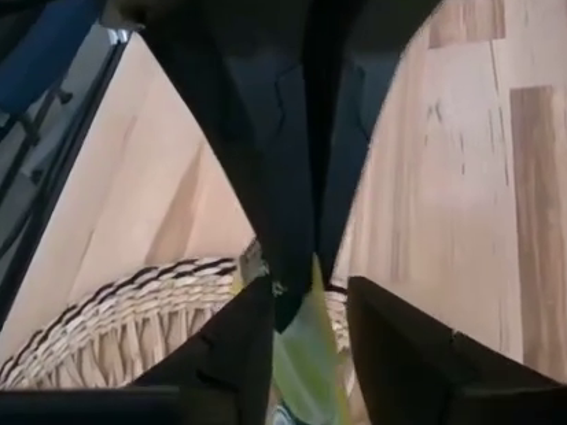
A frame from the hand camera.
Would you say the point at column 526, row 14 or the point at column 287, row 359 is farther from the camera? the point at column 526, row 14
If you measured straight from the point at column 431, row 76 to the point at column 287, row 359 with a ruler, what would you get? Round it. 22 cm
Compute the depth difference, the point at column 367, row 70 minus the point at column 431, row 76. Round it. -18 cm
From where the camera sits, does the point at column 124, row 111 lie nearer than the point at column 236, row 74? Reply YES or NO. NO
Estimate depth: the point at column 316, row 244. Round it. 11 cm
